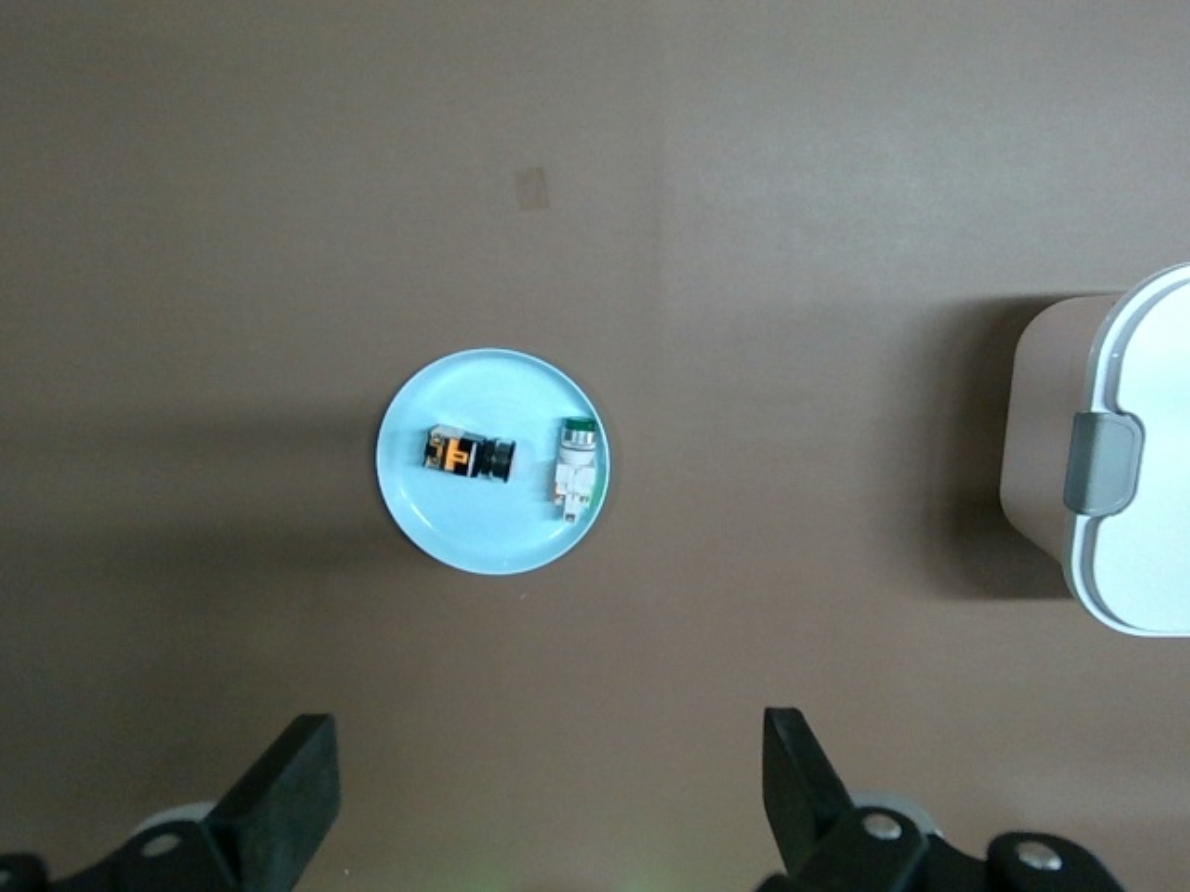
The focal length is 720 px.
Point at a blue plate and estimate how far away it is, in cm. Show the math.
Pixel: (480, 524)
Endpoints: (378, 461), (608, 461)
Size in pixels = 608 - 378 = 230 px
True size ≈ 18.5 cm
Depth = focal length × true size / size in pixels = 720 × 18.5 / 230 = 57.9 cm
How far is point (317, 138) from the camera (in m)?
0.535
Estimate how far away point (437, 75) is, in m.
0.527
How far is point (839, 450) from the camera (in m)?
0.593
